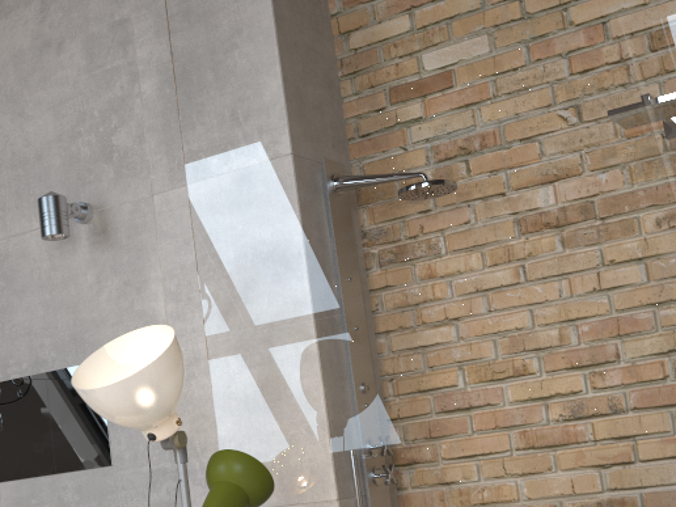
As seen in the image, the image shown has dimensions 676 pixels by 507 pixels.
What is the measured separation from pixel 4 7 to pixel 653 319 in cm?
297

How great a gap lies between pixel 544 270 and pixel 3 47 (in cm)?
265

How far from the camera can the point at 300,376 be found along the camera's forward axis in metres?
3.00

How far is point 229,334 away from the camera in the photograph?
3114 mm

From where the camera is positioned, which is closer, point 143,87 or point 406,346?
point 406,346

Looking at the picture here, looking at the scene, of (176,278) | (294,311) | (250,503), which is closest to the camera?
(250,503)

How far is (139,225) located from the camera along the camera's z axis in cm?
410

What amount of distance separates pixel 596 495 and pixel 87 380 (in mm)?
1193

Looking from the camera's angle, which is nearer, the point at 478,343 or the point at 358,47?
the point at 478,343

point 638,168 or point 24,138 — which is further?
point 24,138

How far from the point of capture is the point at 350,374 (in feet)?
9.61

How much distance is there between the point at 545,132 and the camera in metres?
2.75

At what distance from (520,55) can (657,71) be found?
1.06 ft

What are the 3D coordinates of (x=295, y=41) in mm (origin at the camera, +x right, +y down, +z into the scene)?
(-114, -557, 3108)

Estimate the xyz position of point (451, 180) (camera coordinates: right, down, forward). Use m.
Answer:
(0.27, -0.18, 2.85)

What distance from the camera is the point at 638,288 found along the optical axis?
2.61m

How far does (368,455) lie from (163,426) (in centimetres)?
55

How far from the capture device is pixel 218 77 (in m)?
3.22

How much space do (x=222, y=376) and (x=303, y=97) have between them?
772 millimetres

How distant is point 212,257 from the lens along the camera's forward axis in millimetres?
3168

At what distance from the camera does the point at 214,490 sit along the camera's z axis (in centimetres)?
280

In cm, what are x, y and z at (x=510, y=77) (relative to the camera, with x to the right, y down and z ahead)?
(41, -41, 281)

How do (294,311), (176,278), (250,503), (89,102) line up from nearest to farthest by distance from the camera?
(250,503), (294,311), (176,278), (89,102)
